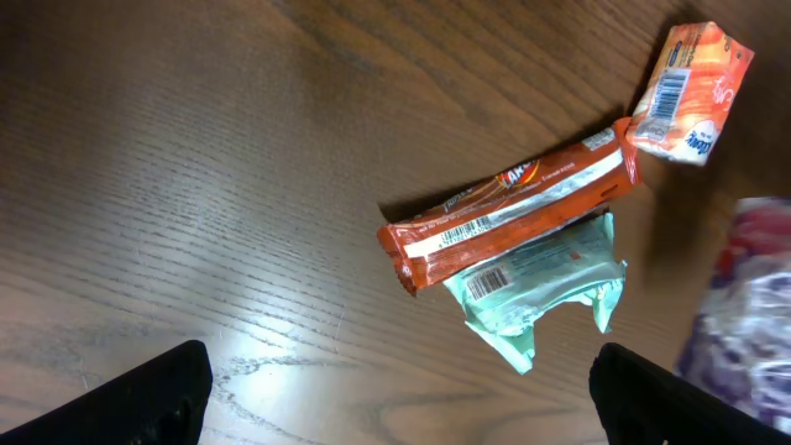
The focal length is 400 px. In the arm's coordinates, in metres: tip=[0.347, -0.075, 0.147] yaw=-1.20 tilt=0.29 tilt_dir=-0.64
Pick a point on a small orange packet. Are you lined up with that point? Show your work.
Small orange packet: pixel (689, 92)
Spot straight below the gripper: (332, 204)
Error right in the picture ≈ 0.203 m
Error up in the picture ≈ 0.066 m
Picture right, in the arm's axes = (cos(yaw), sin(yaw)) = (cos(-1.20), sin(-1.20)) = (0.362, -0.932)
Picture up, in the arm's axes = (-sin(yaw), cos(yaw)) = (0.932, 0.362)
Move = error right × picture right + error up × picture up = 0.203 × (0.362, -0.932) + 0.066 × (0.932, 0.362) = (0.135, -0.165) m
Goal = tip + move = (0.347, -0.075) + (0.135, -0.165) = (0.482, -0.240) m
Distance to move = √(0.135² + (-0.165)²) = 0.213 m
Lined up (within 0.02 m)? 0.213 ≥ 0.02, so no
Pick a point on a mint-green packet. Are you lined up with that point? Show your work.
Mint-green packet: pixel (537, 278)
Spot straight below the gripper: (332, 204)
Error right in the picture ≈ 0.117 m
Error up in the picture ≈ -0.043 m
Picture right, in the arm's axes = (cos(yaw), sin(yaw)) = (cos(-1.20), sin(-1.20)) = (0.362, -0.932)
Picture up, in the arm's axes = (-sin(yaw), cos(yaw)) = (0.932, 0.362)
Move = error right × picture right + error up × picture up = 0.117 × (0.362, -0.932) + (-0.043) × (0.932, 0.362) = (0.002, -0.125) m
Goal = tip + move = (0.347, -0.075) + (0.002, -0.125) = (0.349, -0.200) m
Distance to move = √(0.002² + (-0.125)²) = 0.125 m
Lined up (within 0.02 m)? 0.125 ≥ 0.02, so no
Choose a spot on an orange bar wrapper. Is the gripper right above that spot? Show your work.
Orange bar wrapper: pixel (513, 211)
Spot straight below the gripper: (332, 204)
Error right in the picture ≈ 0.105 m
Error up in the picture ≈ -0.004 m
Picture right, in the arm's axes = (cos(yaw), sin(yaw)) = (cos(-1.20), sin(-1.20)) = (0.362, -0.932)
Picture up, in the arm's axes = (-sin(yaw), cos(yaw)) = (0.932, 0.362)
Move = error right × picture right + error up × picture up = 0.105 × (0.362, -0.932) + (-0.004) × (0.932, 0.362) = (0.034, -0.099) m
Goal = tip + move = (0.347, -0.075) + (0.034, -0.099) = (0.381, -0.174) m
Distance to move = √(0.034² + (-0.099)²) = 0.105 m
Lined up (within 0.02 m)? 0.105 ≥ 0.02, so no
